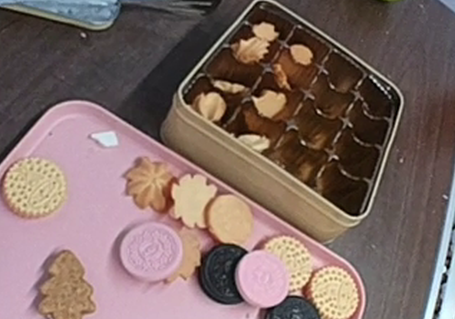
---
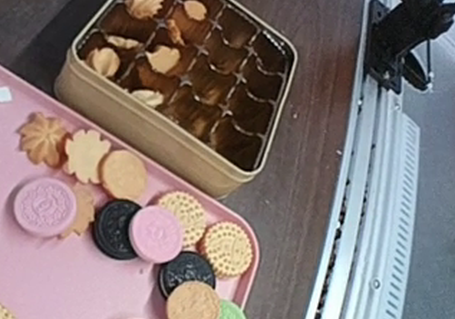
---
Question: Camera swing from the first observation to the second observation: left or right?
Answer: right

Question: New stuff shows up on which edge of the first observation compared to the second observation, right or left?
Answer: left

